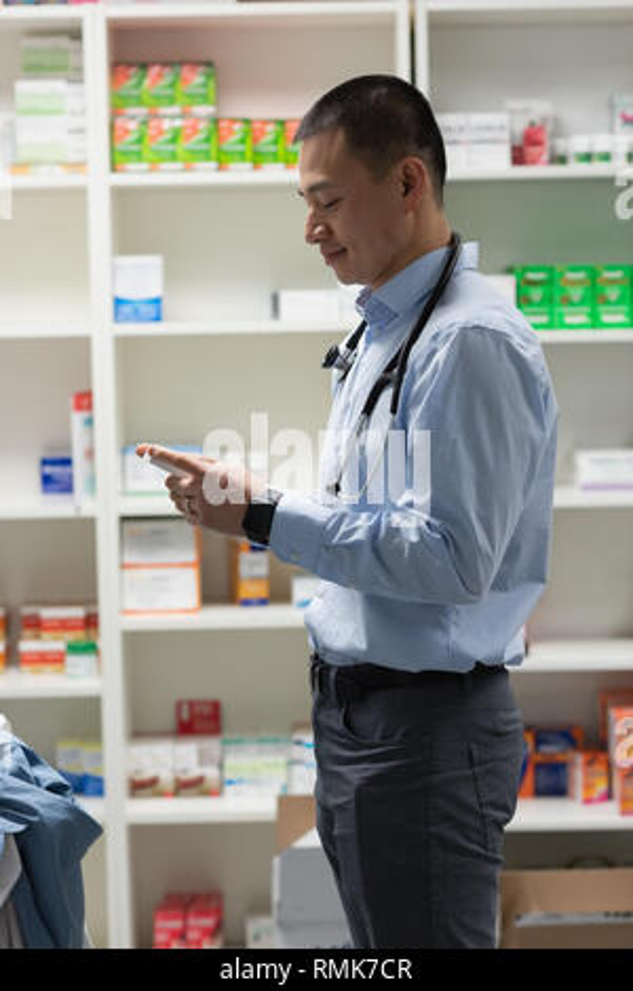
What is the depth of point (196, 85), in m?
3.318
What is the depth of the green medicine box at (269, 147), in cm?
333.0
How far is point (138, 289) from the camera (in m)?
3.305
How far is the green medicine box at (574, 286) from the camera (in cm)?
332.2
